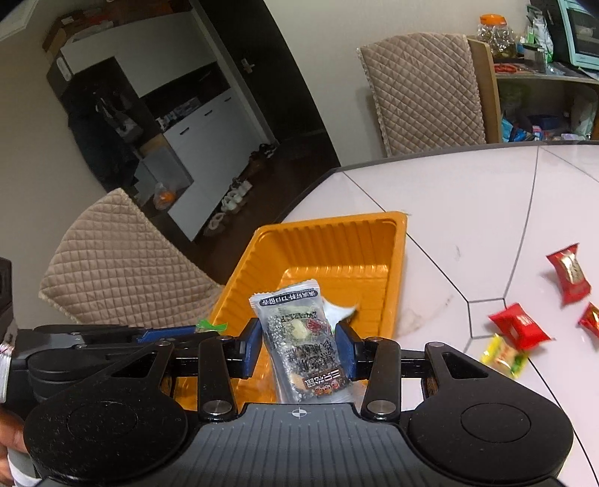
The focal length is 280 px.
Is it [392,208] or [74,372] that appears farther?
[392,208]

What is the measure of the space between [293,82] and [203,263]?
1.984m

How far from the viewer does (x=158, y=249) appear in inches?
33.66

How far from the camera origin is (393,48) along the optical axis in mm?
763

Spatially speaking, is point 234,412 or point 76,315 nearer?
point 234,412

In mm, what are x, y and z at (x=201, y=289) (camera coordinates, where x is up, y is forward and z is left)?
(-109, 984, 361)

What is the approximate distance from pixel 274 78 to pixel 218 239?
181.0 centimetres

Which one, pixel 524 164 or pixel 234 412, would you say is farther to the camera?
pixel 524 164

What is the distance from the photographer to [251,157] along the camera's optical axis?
2.764m

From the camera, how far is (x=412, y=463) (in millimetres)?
39

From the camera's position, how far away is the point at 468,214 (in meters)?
0.351

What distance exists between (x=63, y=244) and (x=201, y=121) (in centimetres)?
200.0

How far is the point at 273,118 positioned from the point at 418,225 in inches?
116.82

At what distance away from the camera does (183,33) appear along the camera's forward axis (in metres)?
1.890

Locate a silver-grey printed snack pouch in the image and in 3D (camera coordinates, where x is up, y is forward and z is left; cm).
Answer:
[300, 334], at (-3.7, 13.5, 0.0)

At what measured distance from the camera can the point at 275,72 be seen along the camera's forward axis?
7.966 ft

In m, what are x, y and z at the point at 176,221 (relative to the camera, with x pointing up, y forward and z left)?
(0.291, 1.976, 0.939)

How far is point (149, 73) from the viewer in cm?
164.4
